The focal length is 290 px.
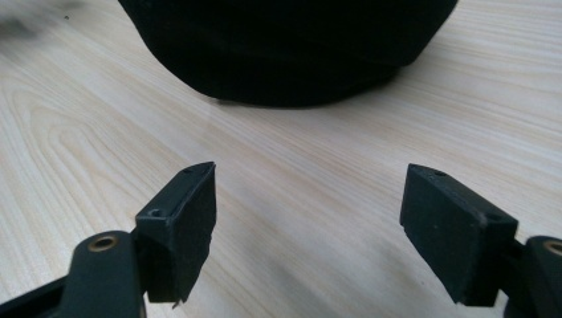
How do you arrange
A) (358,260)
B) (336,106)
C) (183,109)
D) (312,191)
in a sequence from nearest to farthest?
(358,260), (312,191), (336,106), (183,109)

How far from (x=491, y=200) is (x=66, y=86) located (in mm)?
296

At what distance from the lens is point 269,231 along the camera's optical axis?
0.128 m

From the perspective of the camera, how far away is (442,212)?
75 millimetres

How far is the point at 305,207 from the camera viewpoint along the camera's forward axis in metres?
0.133

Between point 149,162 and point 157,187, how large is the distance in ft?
0.068

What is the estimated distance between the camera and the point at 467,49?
7.25 inches

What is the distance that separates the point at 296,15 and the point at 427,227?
0.098 metres

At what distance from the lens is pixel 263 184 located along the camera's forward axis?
0.472ft

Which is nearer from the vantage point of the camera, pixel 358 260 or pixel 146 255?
pixel 146 255

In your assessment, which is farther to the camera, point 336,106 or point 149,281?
point 336,106

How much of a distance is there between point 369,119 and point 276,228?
8.0cm

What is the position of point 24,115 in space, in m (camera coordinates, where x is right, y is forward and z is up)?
(-0.193, 0.216, 0.032)

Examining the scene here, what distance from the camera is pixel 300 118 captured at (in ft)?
0.551

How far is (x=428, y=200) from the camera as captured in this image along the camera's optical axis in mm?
81

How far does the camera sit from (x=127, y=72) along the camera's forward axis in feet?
0.757

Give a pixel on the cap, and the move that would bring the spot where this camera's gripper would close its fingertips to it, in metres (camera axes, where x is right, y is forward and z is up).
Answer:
(292, 45), offset (-0.003, 0.027, 0.061)

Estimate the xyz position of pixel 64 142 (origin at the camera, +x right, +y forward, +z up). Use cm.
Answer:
(-14.3, 18.9, 1.1)
